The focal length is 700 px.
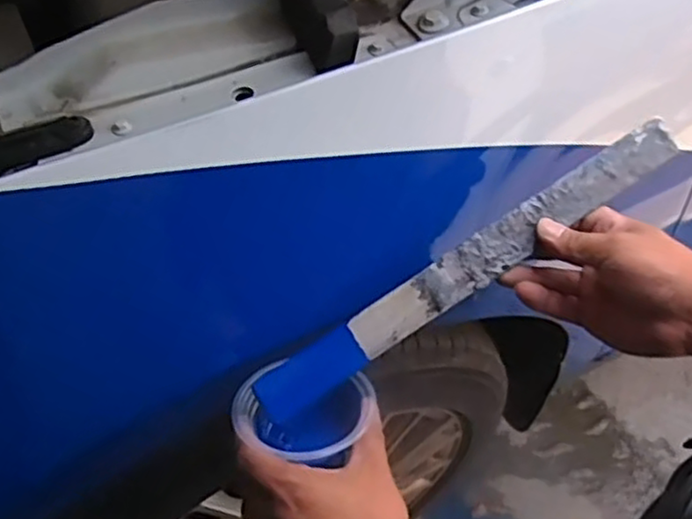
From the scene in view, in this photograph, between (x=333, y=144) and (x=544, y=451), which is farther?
(x=544, y=451)

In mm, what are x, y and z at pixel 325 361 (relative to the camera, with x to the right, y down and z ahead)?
(-13, 67, 470)

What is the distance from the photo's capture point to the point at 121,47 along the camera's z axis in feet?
1.647

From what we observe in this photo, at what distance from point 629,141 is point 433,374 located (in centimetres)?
33.4

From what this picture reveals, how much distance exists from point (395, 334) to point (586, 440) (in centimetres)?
104.7

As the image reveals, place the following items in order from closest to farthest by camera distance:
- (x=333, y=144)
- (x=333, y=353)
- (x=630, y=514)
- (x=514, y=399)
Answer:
(x=333, y=353) → (x=333, y=144) → (x=514, y=399) → (x=630, y=514)

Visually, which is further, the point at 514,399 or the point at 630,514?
the point at 630,514

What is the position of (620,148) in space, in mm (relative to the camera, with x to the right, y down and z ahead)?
(195, -79, 492)

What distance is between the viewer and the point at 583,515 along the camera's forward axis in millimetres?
1266

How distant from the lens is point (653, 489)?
1.320m

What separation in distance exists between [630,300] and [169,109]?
0.329 m

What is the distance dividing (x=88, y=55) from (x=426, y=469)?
2.321ft

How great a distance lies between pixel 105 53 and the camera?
19.67 inches

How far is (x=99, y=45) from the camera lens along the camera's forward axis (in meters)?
0.501

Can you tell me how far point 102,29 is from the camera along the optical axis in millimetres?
504

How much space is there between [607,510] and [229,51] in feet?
3.642

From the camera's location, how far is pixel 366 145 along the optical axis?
101.6 cm

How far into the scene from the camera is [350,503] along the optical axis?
1.362 feet

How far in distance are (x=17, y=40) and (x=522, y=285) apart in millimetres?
423

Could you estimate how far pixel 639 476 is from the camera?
4.364ft

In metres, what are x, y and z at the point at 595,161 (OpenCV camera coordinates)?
(0.177, -0.069, 0.491)

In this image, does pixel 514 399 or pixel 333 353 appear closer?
pixel 333 353

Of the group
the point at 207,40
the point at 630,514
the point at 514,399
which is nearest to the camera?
the point at 207,40
